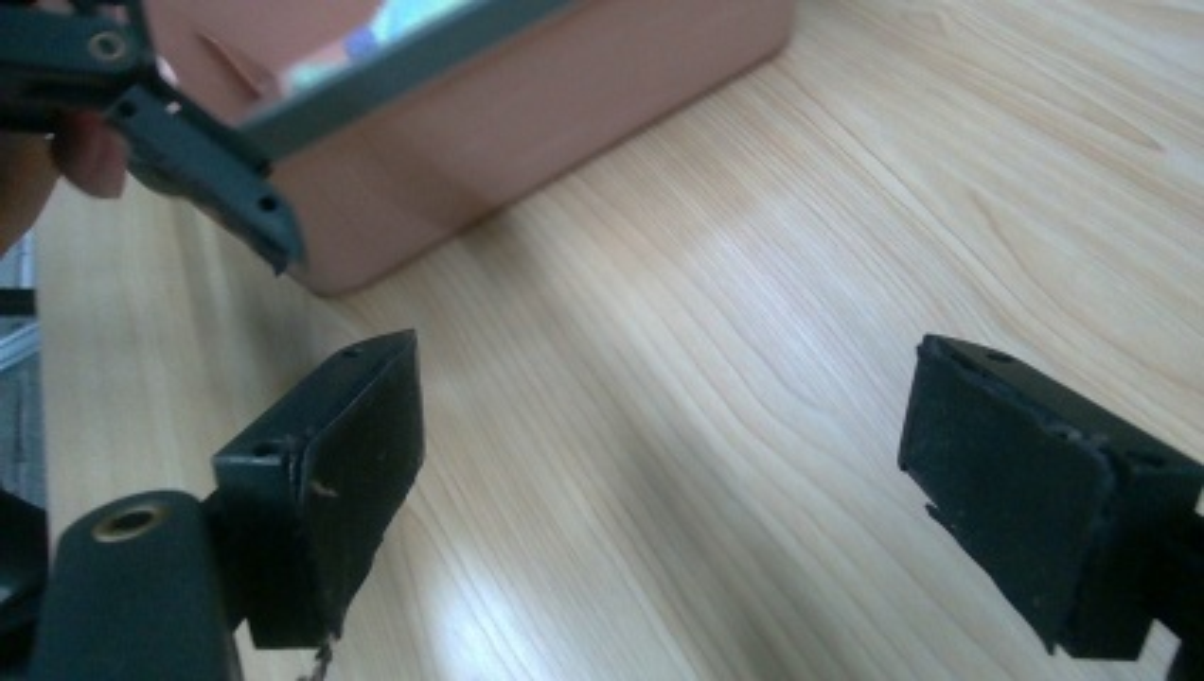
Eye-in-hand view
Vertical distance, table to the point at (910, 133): 0 millimetres.
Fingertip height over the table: 89 millimetres.
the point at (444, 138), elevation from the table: 49 millimetres.
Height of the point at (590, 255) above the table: 0 millimetres.
